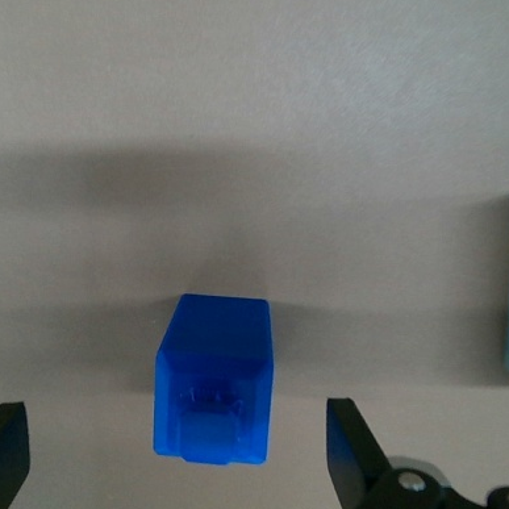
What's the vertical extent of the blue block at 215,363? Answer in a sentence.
As it sits, the blue block at 215,363 is 82 mm tall.
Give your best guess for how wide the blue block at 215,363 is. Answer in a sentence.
A grasp on the blue block at 215,363 requires a jaw opening of about 43 mm.
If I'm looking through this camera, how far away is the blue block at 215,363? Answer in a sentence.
The image puts the blue block at 215,363 at a depth of 188 mm.
